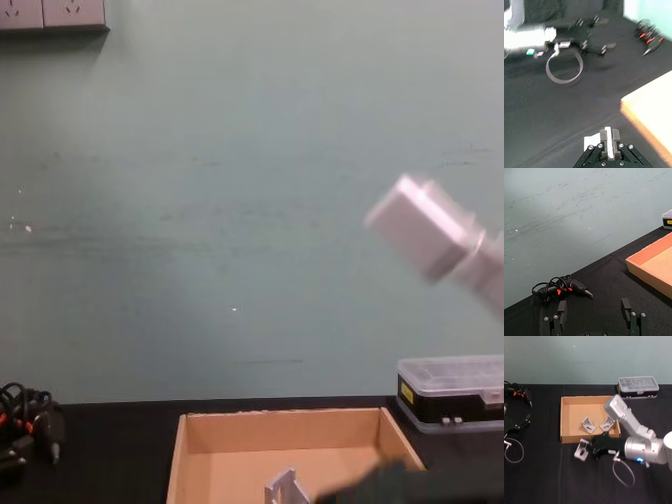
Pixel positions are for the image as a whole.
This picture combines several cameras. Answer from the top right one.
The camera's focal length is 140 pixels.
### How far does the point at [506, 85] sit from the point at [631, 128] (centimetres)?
roughly 34.0 cm

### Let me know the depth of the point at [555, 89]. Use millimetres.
roughly 359 mm

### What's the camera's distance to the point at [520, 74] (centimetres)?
roughly 41.4 cm

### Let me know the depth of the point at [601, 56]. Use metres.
roughly 0.309 m

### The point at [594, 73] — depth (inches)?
roughly 15.3 in

